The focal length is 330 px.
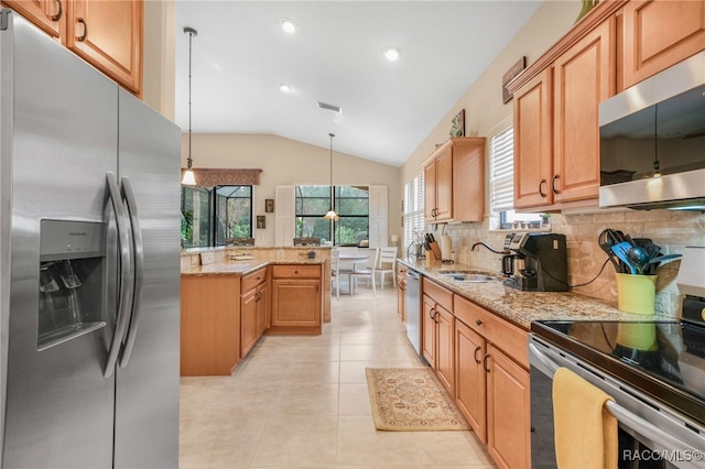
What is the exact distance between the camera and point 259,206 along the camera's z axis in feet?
25.5

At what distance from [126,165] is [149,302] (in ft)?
1.64

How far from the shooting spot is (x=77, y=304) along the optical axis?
0.96 meters

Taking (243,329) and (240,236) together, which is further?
(240,236)

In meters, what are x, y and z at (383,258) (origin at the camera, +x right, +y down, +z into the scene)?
(0.69, 0.52, 7.33)

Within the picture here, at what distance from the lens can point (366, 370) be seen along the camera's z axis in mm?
3027

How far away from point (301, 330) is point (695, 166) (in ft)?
12.5

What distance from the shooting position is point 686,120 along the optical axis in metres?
0.97

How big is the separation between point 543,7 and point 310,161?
6.03 meters

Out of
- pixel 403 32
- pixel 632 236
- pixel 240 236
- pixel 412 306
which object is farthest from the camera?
pixel 240 236

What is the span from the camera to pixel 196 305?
2.94m

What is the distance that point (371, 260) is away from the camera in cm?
796

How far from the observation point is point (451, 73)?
11.1 feet

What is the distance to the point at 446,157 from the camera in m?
3.39

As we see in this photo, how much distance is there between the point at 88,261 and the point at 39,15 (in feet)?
2.39

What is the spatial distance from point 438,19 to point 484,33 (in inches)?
15.7

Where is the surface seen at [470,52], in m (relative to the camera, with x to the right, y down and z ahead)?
(1.06, -1.64, 2.97)

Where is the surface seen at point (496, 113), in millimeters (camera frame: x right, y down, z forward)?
(1289, -1081, 2971)

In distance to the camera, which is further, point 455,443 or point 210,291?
point 210,291

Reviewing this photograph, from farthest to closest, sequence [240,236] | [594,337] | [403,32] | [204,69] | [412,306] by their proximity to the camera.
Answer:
[240,236]
[204,69]
[412,306]
[403,32]
[594,337]

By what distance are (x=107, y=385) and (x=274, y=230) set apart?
6859 millimetres

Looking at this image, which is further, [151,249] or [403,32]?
[403,32]

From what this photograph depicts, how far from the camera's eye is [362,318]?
491 centimetres
